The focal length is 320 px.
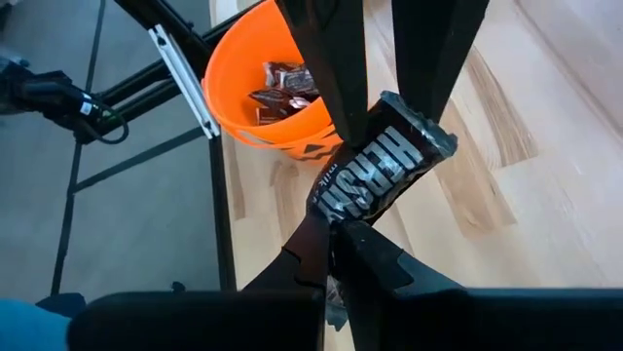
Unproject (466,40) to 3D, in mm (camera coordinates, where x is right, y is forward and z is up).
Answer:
(44, 88, 37)

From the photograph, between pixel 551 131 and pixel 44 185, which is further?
pixel 44 185

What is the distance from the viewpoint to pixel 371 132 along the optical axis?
9.8cm

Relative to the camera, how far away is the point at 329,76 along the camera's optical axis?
0.274 ft

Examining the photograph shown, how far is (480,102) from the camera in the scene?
0.31 metres

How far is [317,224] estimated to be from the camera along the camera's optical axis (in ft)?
0.30

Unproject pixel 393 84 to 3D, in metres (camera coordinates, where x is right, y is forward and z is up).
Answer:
(0.093, 0.351, 0.098)

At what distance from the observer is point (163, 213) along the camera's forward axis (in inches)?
63.02

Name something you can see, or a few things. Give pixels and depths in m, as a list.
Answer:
- dark candy bar [376,175]: 0.096 m

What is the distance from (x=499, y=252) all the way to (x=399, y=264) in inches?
9.31

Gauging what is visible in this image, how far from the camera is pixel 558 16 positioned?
30.5cm

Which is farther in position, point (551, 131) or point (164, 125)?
point (164, 125)

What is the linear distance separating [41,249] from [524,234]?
247.1 cm

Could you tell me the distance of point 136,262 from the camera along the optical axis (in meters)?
1.55

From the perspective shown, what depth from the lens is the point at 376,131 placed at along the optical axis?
0.322 ft

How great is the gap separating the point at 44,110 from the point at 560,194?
63.0cm

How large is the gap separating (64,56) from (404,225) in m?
3.38

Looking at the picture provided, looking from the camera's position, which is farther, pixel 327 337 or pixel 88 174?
pixel 88 174
